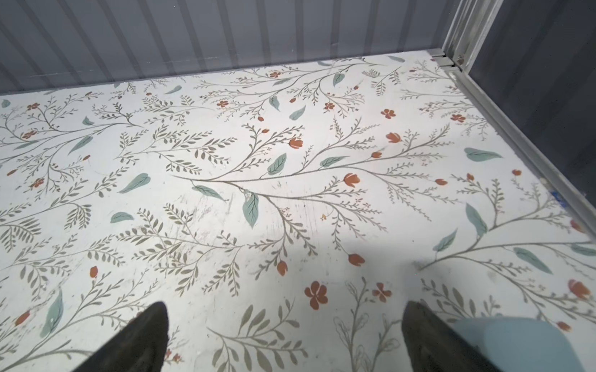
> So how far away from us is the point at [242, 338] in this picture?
~16.2 cm.
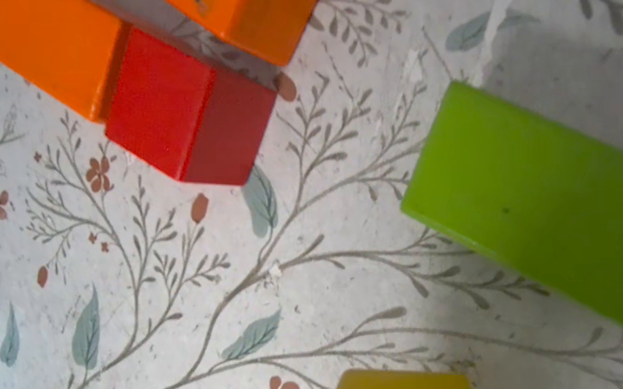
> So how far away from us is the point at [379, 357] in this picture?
~14.5 cm.
